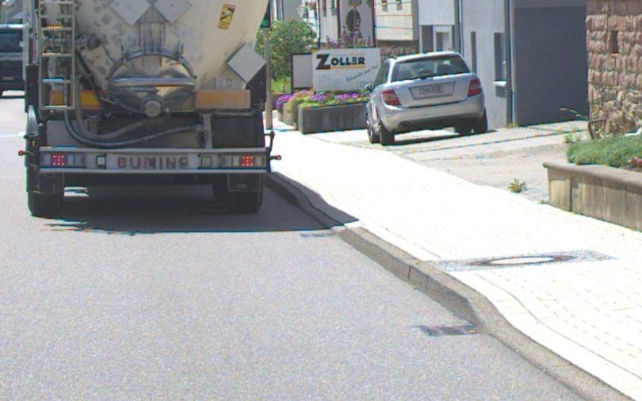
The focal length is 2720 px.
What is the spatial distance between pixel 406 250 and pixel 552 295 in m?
4.98

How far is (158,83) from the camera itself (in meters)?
26.3

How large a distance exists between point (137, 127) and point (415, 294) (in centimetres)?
934

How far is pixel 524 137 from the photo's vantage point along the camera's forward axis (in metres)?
39.4

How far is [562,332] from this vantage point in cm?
1486

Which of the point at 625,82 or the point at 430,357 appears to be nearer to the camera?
the point at 430,357

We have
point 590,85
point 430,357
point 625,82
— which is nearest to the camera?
point 430,357

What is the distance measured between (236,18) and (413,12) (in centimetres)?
3757

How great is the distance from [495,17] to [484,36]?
1434mm

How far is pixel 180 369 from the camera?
13683mm

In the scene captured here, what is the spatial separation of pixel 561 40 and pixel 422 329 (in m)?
29.0

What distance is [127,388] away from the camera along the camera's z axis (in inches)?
504

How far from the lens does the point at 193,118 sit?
2696cm

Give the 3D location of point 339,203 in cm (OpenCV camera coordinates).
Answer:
(20, 3, 3005)

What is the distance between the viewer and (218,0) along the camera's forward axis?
26.6 m

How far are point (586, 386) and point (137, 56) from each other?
1455 cm

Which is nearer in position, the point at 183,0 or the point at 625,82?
the point at 183,0

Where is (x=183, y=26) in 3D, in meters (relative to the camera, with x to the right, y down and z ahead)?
(-1.34, -1.69, 26.52)

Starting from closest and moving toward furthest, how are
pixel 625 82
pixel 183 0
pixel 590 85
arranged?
pixel 183 0 → pixel 625 82 → pixel 590 85

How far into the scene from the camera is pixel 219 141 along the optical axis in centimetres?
2710

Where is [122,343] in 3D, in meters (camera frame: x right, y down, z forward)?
(-1.09, 0.78, 15.01)

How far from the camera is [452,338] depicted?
49.7 feet
